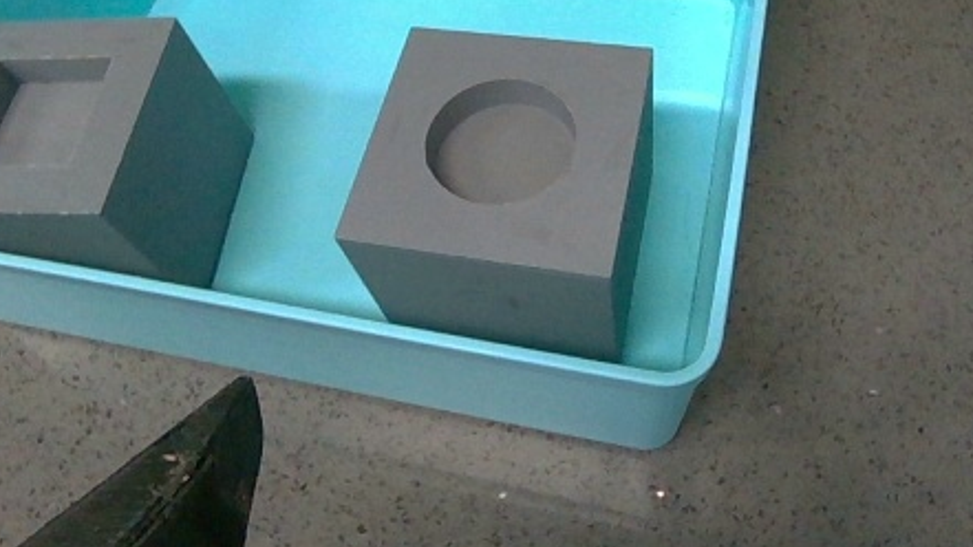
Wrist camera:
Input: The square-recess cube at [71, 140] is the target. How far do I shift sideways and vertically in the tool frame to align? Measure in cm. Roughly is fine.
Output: Left: 18 cm, then down: 8 cm.
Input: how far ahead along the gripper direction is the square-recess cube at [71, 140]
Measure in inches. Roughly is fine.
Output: 9 in.
